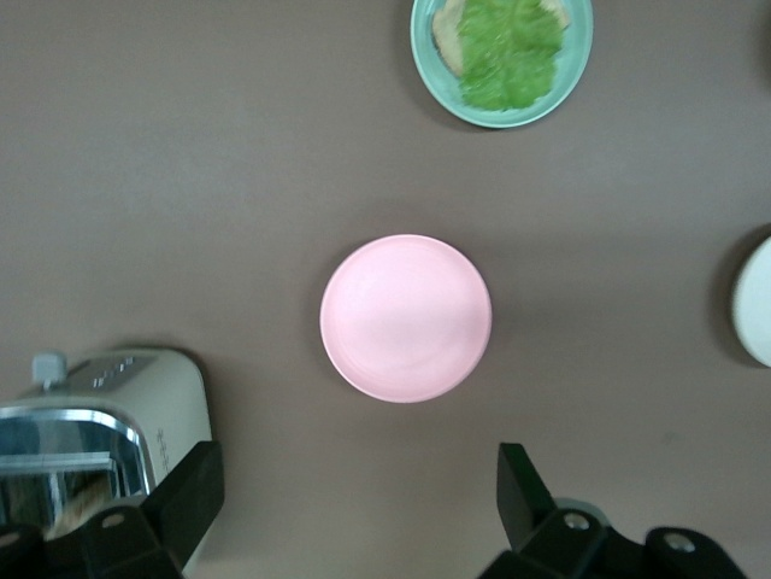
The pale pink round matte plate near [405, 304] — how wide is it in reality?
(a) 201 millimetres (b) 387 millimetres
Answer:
(a) 201 millimetres
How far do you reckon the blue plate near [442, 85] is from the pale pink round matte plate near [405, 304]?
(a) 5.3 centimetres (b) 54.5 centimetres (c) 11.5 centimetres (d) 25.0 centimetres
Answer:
(d) 25.0 centimetres
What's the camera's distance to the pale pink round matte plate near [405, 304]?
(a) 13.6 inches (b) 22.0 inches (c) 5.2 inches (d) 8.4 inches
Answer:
(b) 22.0 inches
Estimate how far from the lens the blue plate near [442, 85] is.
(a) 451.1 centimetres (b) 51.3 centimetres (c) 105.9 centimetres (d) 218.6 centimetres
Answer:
(b) 51.3 centimetres
